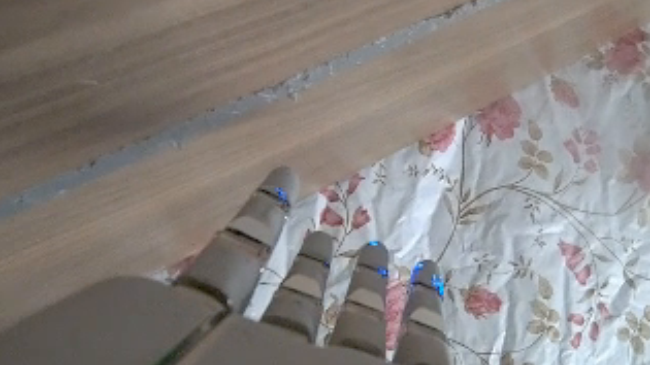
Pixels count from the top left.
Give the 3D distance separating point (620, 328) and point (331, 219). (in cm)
Looks like 36.4 cm.
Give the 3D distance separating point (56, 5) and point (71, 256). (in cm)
Looks like 25.6 cm.
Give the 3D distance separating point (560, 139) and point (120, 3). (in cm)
Looks like 51.7 cm.
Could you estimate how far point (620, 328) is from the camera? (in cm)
Point (620, 328) sits about 48.7 cm away.
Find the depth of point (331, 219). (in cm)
50.2 cm, roughly.
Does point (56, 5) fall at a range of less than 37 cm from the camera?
Yes.
